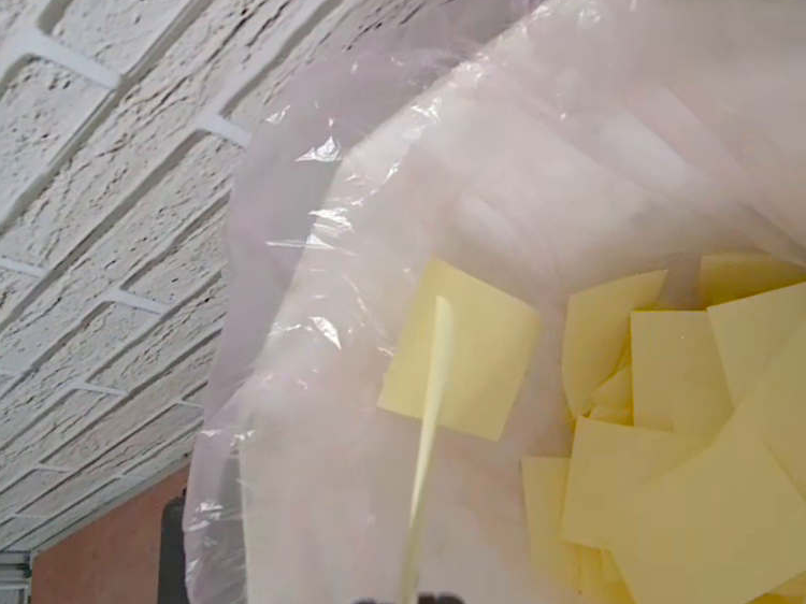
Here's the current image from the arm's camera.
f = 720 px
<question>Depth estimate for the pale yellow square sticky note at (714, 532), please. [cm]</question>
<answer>Somewhere near 27.5 centimeters.</answer>
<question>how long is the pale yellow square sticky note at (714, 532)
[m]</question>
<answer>Roughly 0.070 meters at its longest.</answer>
